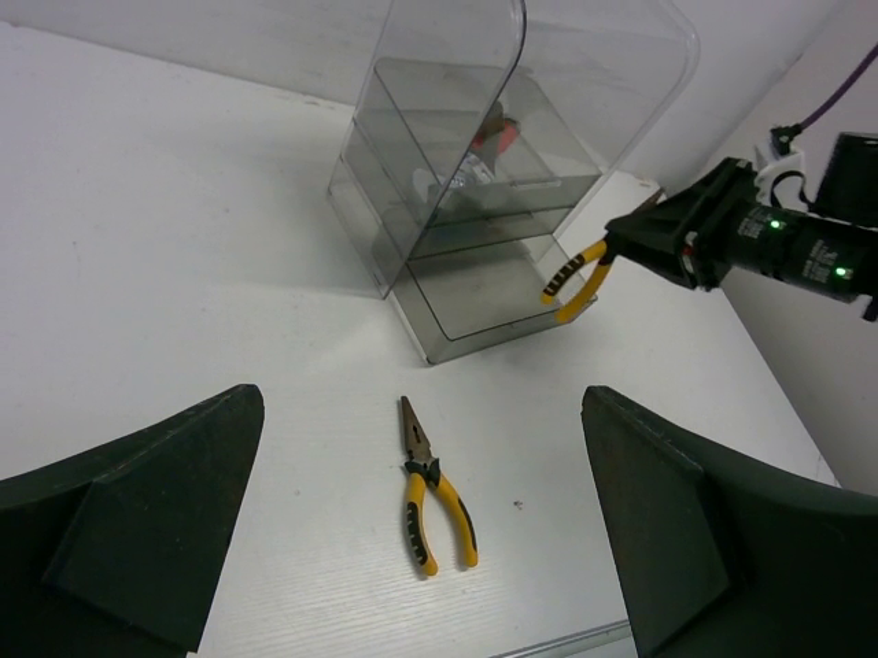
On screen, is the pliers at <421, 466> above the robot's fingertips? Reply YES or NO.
NO
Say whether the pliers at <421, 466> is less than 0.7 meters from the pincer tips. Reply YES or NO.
YES
